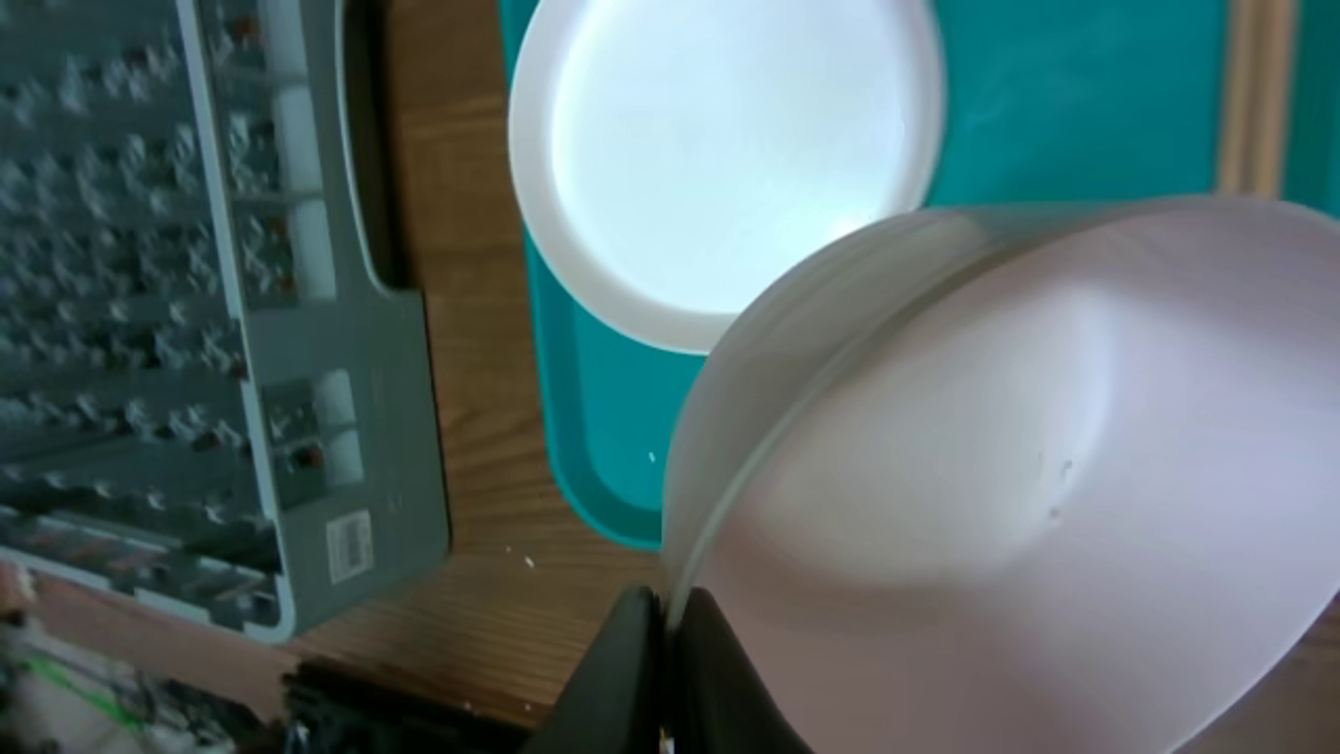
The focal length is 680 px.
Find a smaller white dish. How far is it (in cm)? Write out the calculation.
Pixel: (727, 122)
Endpoints: (514, 176), (930, 176)
Apparent span = 930 − 514 = 416 px
Real span ≈ 18.4 cm
Depth = focal length × real span / apparent span = 680 × 18.4 / 416 = 30.1 cm
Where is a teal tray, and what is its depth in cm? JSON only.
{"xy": [1085, 76], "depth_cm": 23.8}
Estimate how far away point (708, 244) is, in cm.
30.4
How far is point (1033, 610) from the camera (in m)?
0.14
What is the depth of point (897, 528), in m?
0.14
